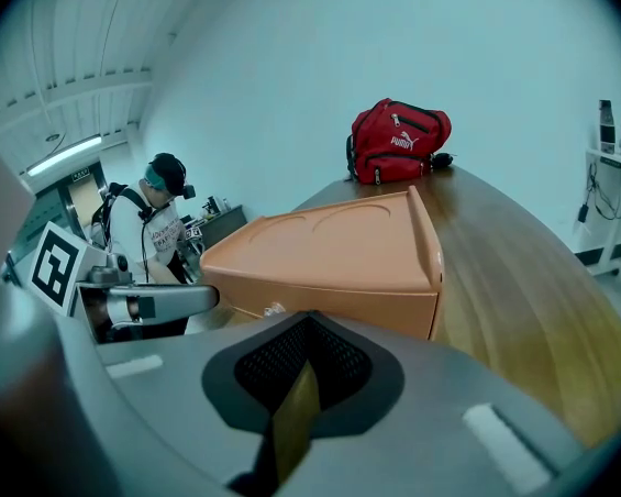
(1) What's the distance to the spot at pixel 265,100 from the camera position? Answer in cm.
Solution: 76.3
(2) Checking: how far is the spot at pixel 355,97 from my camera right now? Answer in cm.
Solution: 58.9
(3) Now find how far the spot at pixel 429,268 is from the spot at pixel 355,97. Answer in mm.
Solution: 899
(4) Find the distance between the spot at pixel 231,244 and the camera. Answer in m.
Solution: 0.204
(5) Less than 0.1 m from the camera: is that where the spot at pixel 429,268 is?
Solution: Yes
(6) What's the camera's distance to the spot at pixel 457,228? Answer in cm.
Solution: 19.3
